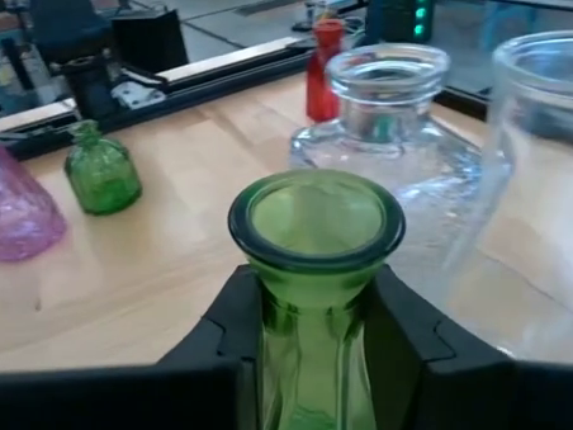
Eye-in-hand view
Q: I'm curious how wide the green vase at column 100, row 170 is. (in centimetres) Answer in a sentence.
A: It measures about 6.0 centimetres.
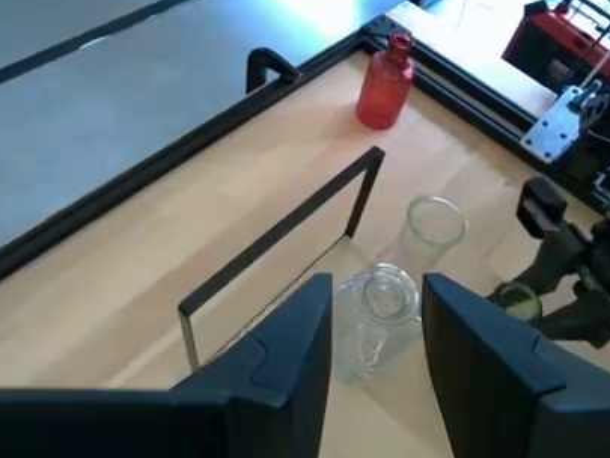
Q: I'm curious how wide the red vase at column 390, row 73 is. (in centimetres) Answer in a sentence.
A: It measures about 5.8 centimetres.
